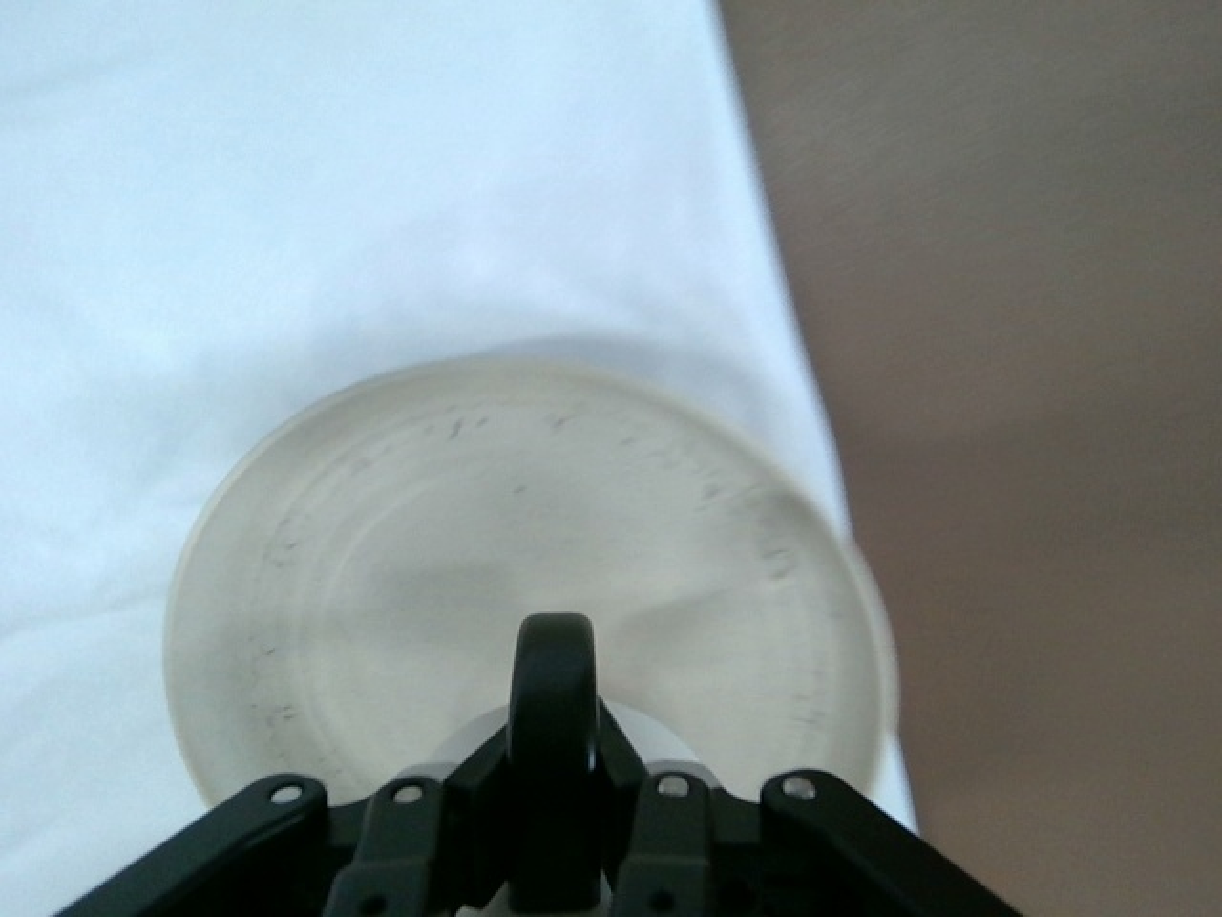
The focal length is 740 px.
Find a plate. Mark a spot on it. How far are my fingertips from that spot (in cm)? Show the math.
Where the fingertips would meet: at (566, 730), depth ≈ 16.4 cm
Plate: at (367, 562), depth ≈ 23.8 cm
Forward = object depth − fingertip depth = 23.8 − 16.4 = 7.4 cm
Right of the fingertips ≈ -6.9 cm
Down from the fingertips ≈ -2.7 cm
Distance = √(forward² + right² + down²) = √(7.4² + (-6.9)² + (-2.7)²) = 10.5 cm
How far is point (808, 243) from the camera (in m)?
0.21
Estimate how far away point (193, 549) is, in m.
0.23
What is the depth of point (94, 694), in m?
0.26
